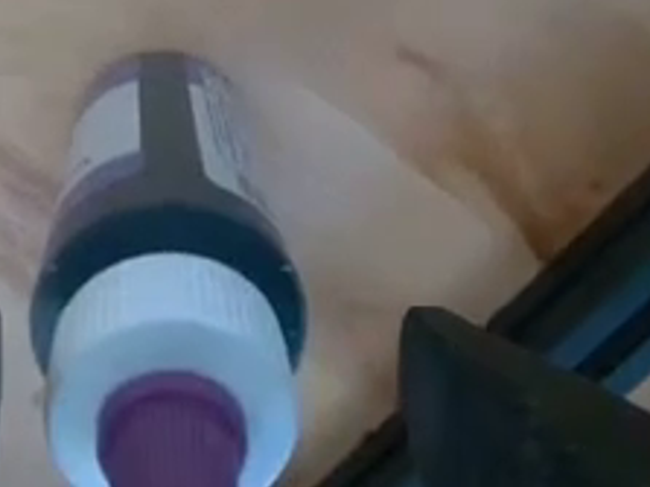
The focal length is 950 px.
Point (x=415, y=170) lies at roughly 17 cm from the camera.
Of point (x=322, y=462) and point (x=144, y=249), the one with the larger depth is point (x=322, y=462).
Between point (x=348, y=214) and point (x=255, y=333), the one that comes first in depth is point (x=255, y=333).
A string stretched from point (x=348, y=214) to point (x=255, y=333) would measure 9 cm.
The depth of point (x=453, y=246) is 18 cm.
Looking through the camera, point (x=211, y=427) is about 8 cm away.
